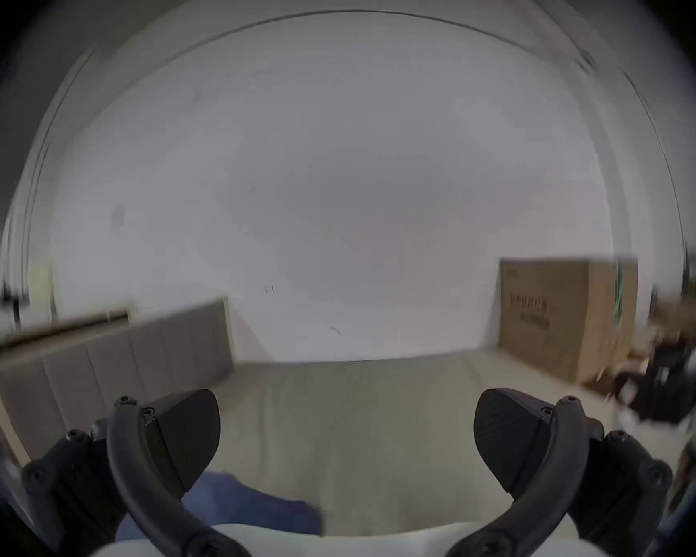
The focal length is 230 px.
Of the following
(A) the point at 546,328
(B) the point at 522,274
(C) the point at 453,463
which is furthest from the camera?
(B) the point at 522,274

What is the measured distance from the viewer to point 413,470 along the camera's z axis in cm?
38.8

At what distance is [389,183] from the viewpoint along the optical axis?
3.541 ft

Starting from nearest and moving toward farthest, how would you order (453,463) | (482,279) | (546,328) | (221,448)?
1. (453,463)
2. (221,448)
3. (546,328)
4. (482,279)

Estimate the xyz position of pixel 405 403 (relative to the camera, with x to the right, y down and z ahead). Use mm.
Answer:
(197, 423, 685)

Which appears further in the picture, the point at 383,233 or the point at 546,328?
the point at 383,233

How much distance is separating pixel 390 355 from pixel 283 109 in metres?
1.499

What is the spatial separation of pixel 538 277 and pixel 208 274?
65.02 inches

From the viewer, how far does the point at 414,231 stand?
1092mm

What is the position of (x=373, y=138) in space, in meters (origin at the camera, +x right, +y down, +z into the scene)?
(0.134, -0.739, 1.061)

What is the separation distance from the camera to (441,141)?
3.420ft

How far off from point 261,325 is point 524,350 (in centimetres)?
134.7

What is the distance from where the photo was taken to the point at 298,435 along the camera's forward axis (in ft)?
1.810

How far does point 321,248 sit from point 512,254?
1.056m

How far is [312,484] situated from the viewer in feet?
1.209

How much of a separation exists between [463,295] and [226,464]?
1.223 meters

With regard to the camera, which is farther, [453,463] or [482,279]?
[482,279]

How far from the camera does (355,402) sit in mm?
729

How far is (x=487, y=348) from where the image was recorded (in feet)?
3.466

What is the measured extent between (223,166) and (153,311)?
1027mm

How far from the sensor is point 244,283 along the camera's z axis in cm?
112.9

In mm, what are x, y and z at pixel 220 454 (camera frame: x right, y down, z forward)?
(-350, 480, 438)

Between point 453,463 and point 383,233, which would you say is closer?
point 453,463
